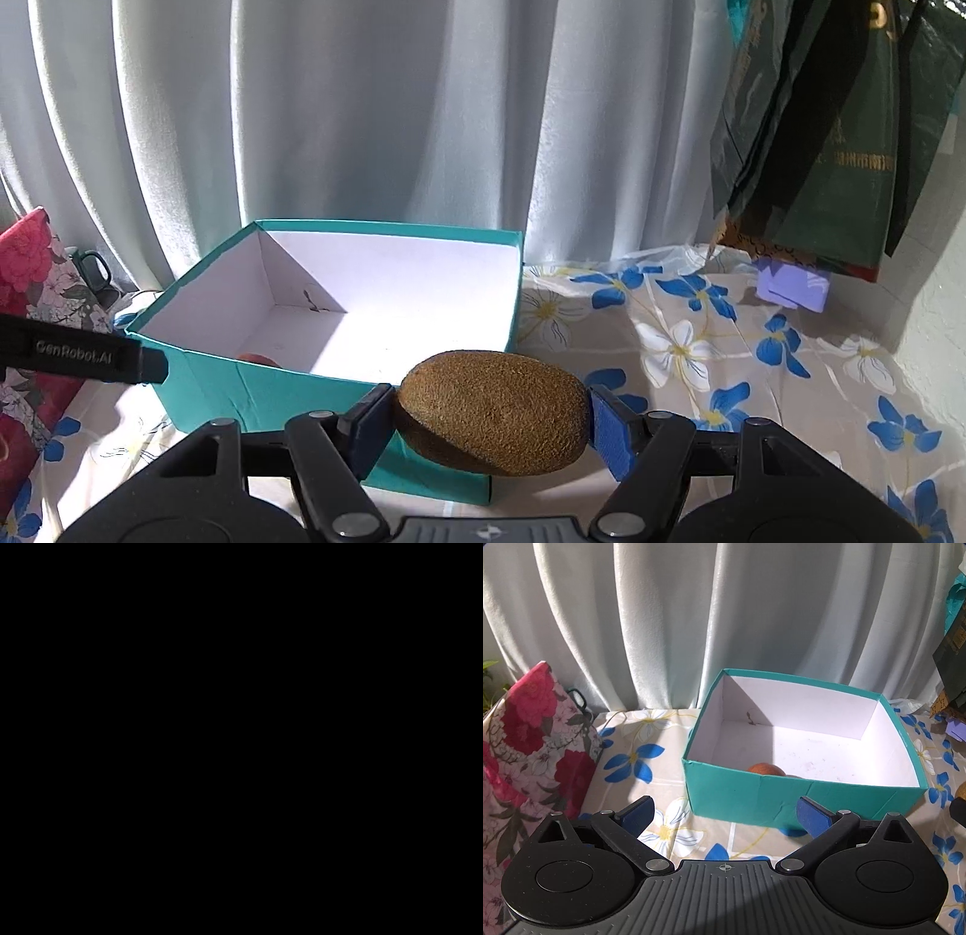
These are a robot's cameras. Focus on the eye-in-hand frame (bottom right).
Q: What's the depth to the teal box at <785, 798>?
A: 0.223 m
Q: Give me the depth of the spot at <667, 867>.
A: 0.059 m
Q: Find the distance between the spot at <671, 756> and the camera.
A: 0.366 m
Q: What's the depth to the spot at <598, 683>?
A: 0.389 m
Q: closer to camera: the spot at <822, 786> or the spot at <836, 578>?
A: the spot at <822, 786>
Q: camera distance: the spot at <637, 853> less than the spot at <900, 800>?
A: yes
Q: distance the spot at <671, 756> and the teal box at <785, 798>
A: 0.208 m
